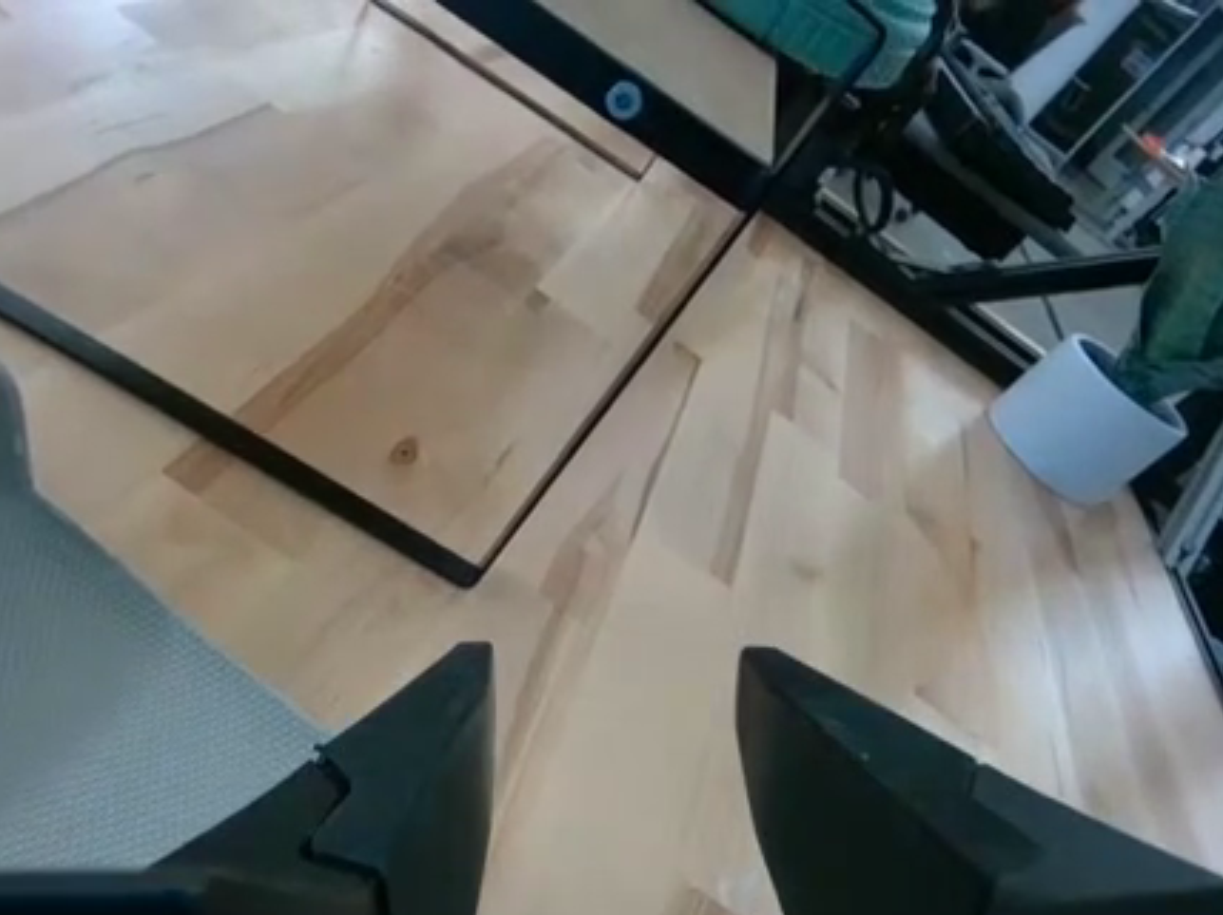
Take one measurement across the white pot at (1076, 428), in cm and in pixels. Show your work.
Real size: about 9.3 cm
Edges: (1030, 370), (1135, 475)
Size in pixels = sqrt((1135 - 1030)^2 + (475 - 370)^2) = 148 px
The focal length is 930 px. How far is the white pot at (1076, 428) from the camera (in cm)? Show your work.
Depth = focal length * real size / size in pixels = 930 * 9.3 / 148 = 58.4 cm
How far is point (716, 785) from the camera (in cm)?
25.0
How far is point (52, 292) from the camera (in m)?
0.242
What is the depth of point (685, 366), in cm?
41.4
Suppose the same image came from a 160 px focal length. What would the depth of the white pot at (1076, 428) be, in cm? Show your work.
Depth = focal length * real size / size in pixels = 160 * 9.3 / 148 = 10.1 cm
